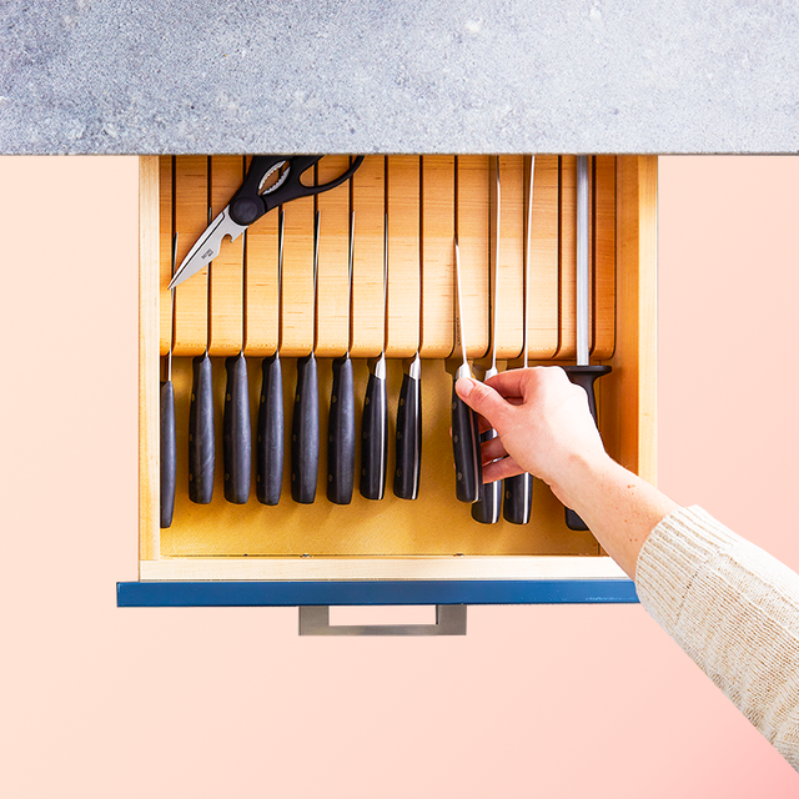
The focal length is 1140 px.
What is the distance between the camera and the point at <708, 539>? (in centimeters) Roughly is fine. Return JSON. Answer: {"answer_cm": 75}
What's the camera depth reading for the knife with black handle seen at <201, 432>? (in centimeters) Roughly is fine. Return JSON. Answer: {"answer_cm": 98}
Please compare the point at <210, 210> and the ribbed knit cuff and say which is nearer to the camera. Return JSON. Answer: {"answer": "ribbed knit cuff"}
